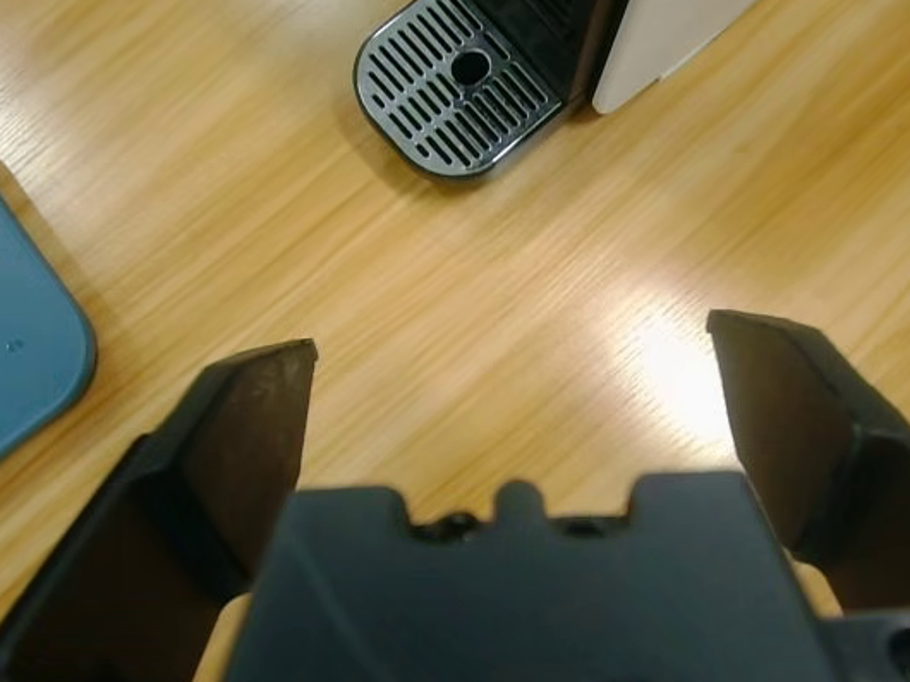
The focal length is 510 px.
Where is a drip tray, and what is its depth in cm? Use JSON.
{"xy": [452, 95], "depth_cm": 24.2}
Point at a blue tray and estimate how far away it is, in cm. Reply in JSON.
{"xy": [18, 335], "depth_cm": 24.0}
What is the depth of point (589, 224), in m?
0.268
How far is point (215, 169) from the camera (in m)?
0.255
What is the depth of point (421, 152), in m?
0.240
